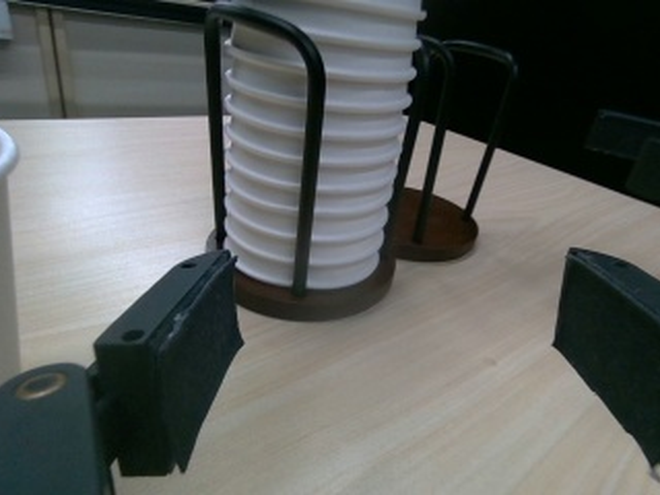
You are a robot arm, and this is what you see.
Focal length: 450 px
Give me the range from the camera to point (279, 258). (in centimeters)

21.5 centimetres

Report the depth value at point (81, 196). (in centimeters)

30.8 centimetres

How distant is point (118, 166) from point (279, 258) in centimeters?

21.8 centimetres

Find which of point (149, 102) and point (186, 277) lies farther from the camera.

point (149, 102)

